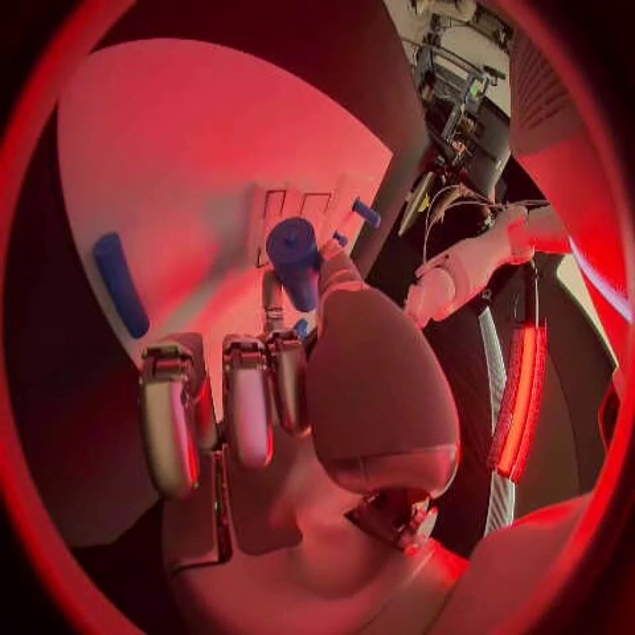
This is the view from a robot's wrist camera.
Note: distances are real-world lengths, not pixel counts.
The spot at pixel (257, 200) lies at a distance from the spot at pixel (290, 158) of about four centimetres.
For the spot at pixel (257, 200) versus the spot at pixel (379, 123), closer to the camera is the spot at pixel (257, 200).
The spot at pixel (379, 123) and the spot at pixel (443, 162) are fifty-three centimetres apart.
